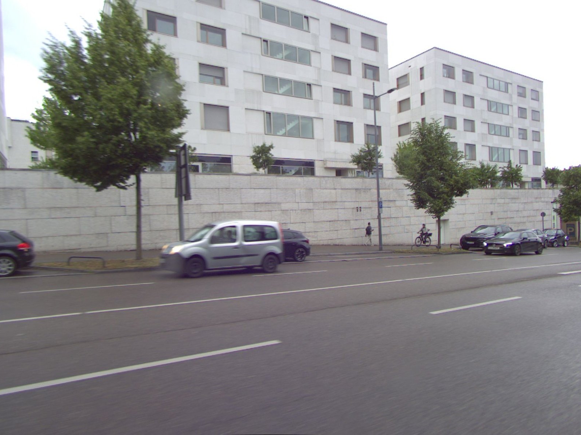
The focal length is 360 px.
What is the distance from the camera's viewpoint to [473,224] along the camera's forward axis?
123 feet

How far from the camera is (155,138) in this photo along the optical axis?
12.4 meters

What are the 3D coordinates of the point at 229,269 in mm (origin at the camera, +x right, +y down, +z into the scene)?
(-2182, 1777, 12666)

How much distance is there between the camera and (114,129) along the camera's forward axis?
12456 mm

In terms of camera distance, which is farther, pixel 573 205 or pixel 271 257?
pixel 573 205

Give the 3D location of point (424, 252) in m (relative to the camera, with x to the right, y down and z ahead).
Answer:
(7.88, 2.01, 21.54)

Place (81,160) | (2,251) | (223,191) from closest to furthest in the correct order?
(2,251) < (81,160) < (223,191)

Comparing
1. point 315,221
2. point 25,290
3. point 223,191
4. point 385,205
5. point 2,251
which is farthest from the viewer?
point 385,205

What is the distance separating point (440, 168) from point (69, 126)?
2050cm

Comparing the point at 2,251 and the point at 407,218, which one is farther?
the point at 407,218

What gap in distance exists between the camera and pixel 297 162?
31.6 m

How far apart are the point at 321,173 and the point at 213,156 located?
34.4ft

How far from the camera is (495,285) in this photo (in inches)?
364

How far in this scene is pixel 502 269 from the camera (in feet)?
41.8

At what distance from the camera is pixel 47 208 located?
17192mm

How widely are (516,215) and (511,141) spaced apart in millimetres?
14681

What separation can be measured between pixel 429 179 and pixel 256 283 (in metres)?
16.8

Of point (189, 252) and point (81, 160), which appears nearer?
point (189, 252)

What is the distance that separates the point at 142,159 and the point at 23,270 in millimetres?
5228

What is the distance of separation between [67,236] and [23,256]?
7.27 m

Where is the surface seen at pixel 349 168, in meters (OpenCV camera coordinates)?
(4.69, -3.82, 29.15)

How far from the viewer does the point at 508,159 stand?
43.6m

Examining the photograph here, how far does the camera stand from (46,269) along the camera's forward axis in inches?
457
